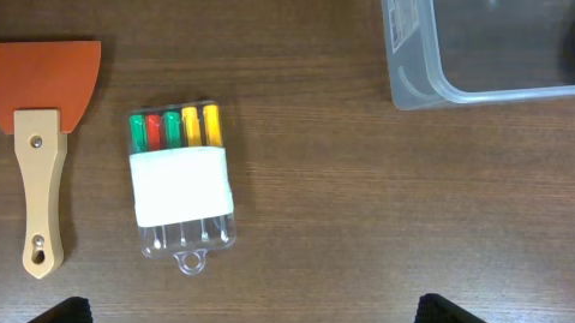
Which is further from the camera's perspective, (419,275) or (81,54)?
(419,275)

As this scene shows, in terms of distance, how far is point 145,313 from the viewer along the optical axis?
29.7 cm

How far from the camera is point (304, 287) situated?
1.008 feet

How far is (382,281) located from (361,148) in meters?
0.107

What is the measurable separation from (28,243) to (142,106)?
0.136m

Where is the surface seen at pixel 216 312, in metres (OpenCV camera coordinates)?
(-0.056, 0.120, 0.301)

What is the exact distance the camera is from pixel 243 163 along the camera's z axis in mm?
308

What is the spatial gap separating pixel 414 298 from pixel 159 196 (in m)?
0.214

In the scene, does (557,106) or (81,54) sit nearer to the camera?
(81,54)

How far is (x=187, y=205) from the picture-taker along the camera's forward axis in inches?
10.85

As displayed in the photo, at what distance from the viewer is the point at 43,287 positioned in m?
0.292

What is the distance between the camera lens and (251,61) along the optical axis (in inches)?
12.30

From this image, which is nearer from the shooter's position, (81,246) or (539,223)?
(81,246)

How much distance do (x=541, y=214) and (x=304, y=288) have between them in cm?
19.9

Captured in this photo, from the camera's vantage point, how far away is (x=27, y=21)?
30.1 centimetres

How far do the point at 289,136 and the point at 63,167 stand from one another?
0.182 meters

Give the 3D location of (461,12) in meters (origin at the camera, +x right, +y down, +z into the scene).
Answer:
(0.138, -0.118, 0.326)

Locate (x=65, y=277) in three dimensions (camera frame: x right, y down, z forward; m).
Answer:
(-0.178, 0.093, 0.294)

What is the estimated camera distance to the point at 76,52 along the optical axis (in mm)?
289

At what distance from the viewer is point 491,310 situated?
0.317m

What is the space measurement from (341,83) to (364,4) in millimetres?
66
